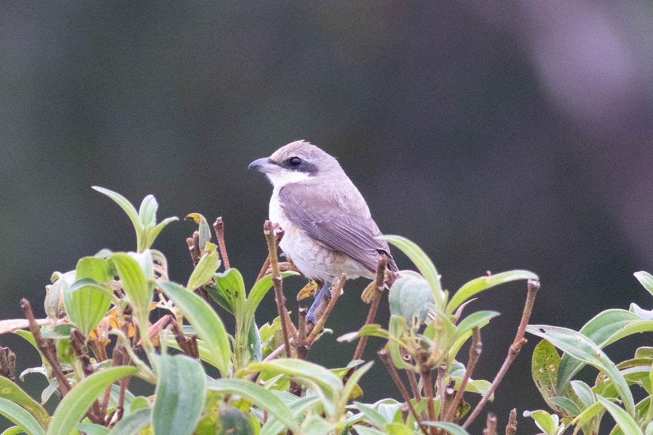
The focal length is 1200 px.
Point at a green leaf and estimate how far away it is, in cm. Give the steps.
Location: (585, 355)
Endpoints: (530, 324), (633, 401)
Apparent size = sqrt((633 - 530)^2 + (401 - 324)^2) = 129 px
Physical size: about 6.3 cm
Depth = focal length * physical size / apparent size = 1200 * 6.3 / 129 = 58.6 cm
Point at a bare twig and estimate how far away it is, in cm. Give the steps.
Location: (510, 350)
Endpoints: (466, 428), (538, 281)
Apparent size = sqrt((538 - 466)^2 + (428 - 281)^2) = 164 px
Physical size: about 8.0 cm
Depth = focal length * physical size / apparent size = 1200 * 8.0 / 164 = 58.5 cm
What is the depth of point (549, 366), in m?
0.624
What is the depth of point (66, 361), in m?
0.597
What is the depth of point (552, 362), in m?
0.625
